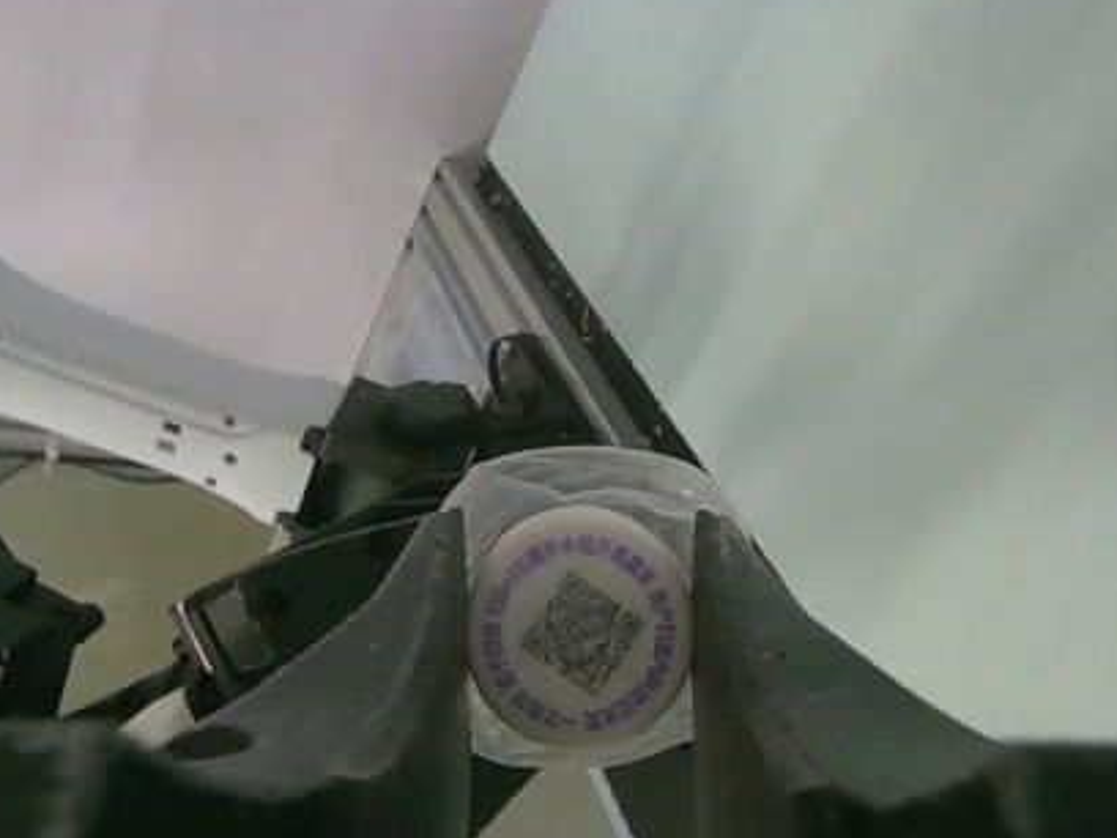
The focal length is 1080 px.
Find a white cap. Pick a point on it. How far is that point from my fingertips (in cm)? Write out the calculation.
Where the fingertips would meet: pixel (591, 530), depth ≈ 14.9 cm
White cap: pixel (579, 642), depth ≈ 12.1 cm
Ahead = object depth − fingertip depth = 12.1 − 14.9 = -2.8 cm
Right of the fingertips ≈ -0.1 cm
Down from the fingertips ≈ 0.9 cm
Total distance = √(ahead² + right² + down²) = √((-2.8)² + (-0.1)² + 0.9²) = 2.9 cm
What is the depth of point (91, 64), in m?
0.671
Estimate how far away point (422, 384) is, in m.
0.545
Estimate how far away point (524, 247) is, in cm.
70.5
